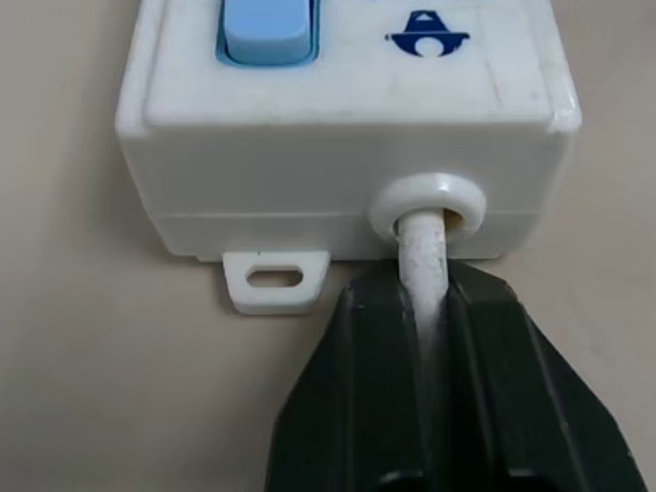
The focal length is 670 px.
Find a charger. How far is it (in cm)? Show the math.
Location: (345, 68)
Endpoints: (127, 70), (568, 70)
Span in pixels = 568 - 127 = 441 px
Physical span: about 6.0 cm
Distance = focal length * physical span / span in pixels = 670 * 6.0 / 441 = 9.1 cm
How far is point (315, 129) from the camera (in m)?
0.09
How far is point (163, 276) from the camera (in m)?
0.11
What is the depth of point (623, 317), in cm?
11.1
